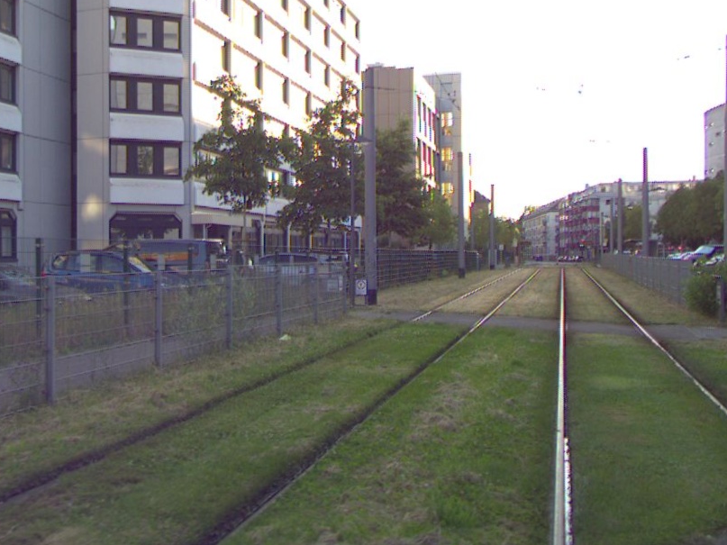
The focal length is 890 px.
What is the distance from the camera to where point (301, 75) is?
2554 inches

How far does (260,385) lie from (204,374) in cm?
92

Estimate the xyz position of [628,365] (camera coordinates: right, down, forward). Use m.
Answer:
(3.19, 1.10, 12.09)

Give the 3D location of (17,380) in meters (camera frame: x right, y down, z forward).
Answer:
(-3.30, 1.01, 8.16)

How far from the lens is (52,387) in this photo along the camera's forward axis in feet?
27.8

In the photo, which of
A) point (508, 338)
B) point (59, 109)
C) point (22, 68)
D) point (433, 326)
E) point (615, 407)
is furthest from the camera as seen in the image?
point (59, 109)

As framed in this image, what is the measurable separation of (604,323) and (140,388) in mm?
12106

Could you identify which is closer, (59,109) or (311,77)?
(59,109)

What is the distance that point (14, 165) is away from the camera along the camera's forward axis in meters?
40.1

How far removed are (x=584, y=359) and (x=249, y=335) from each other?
5.06 meters

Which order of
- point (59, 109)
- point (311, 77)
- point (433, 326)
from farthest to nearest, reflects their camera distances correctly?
point (311, 77) > point (59, 109) > point (433, 326)

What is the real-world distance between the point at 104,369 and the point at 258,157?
49.6 feet

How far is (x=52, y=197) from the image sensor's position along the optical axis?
43.2 meters

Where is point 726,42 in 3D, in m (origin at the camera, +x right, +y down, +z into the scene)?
(8.71, -5.48, 24.26)

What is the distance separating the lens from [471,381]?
10.2m

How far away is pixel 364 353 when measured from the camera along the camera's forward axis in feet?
41.7

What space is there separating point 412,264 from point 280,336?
27270mm

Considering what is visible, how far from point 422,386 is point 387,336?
5.82m

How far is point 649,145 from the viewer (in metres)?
48.5

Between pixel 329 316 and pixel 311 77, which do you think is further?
pixel 311 77

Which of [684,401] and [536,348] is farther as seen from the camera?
[536,348]

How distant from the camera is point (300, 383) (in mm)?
9936

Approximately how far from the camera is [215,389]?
30.5 feet
